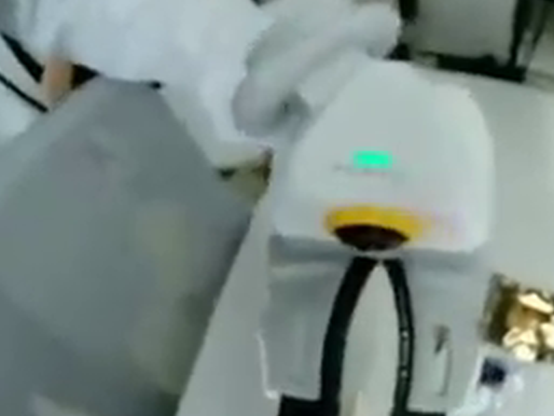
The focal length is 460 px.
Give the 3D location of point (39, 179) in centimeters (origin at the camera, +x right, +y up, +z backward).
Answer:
(-14.9, 2.3, -26.0)

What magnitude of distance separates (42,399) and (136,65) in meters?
0.217

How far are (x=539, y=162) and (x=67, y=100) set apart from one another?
41.8 cm

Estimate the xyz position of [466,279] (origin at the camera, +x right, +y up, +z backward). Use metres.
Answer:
(0.072, -0.026, -0.161)

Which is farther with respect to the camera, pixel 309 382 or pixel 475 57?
pixel 475 57

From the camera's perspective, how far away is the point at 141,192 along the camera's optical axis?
1.049 ft

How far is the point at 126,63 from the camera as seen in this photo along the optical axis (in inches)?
10.75

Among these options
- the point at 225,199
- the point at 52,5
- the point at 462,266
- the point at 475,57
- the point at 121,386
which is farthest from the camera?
the point at 475,57

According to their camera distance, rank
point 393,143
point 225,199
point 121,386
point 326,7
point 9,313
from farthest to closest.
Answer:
point 225,199
point 121,386
point 9,313
point 326,7
point 393,143

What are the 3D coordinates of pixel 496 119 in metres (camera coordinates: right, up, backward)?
(0.234, 0.105, -0.452)

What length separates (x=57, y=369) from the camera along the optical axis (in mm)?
260

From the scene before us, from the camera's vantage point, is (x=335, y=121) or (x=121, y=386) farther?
(x=121, y=386)

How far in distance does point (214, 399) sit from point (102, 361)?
0.276 feet

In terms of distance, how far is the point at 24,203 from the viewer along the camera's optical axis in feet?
0.826

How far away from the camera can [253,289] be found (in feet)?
1.146

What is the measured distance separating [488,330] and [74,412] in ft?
0.980

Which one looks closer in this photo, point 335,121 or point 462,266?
point 335,121

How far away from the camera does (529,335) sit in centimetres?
28.4

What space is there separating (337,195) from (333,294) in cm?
6.6

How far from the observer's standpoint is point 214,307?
1.207 feet

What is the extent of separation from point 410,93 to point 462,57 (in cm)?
200.5

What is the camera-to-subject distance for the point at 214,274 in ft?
1.220

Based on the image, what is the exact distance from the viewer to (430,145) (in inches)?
4.56
